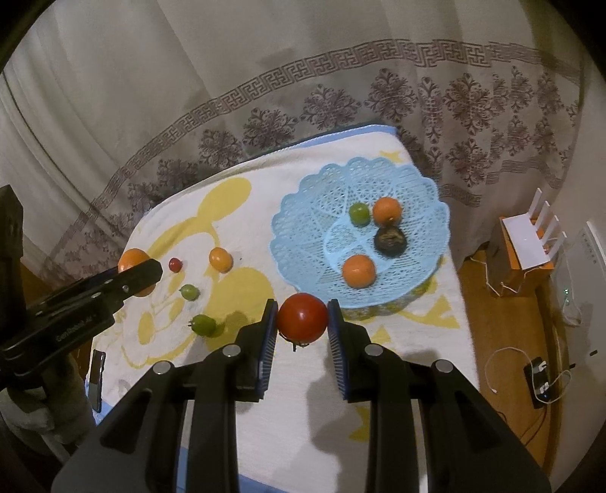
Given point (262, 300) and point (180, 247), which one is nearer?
point (262, 300)

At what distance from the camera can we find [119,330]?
15.78 inches

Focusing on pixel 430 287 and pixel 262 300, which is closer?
pixel 430 287

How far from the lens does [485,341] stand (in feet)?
2.10

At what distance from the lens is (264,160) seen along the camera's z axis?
19.24 inches

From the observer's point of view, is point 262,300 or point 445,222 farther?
point 262,300

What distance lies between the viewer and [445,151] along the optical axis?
465 mm

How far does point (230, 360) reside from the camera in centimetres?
7.3

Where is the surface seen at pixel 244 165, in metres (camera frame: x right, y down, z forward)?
(-0.133, -0.196, 0.512)

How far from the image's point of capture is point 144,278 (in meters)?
0.14

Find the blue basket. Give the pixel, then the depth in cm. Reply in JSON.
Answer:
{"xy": [303, 212], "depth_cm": 32.7}

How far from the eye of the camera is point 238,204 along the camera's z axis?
18.07 inches

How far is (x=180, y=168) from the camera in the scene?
1.959ft

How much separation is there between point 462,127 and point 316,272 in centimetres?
46.8

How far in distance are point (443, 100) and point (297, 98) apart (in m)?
0.33

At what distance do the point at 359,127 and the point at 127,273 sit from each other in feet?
1.73

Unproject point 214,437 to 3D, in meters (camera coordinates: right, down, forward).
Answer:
(-0.021, 0.046, 0.040)

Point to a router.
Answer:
(531, 242)

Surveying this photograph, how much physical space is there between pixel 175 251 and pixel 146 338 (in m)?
0.20

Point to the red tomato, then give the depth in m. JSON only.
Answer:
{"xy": [302, 317], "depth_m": 0.111}
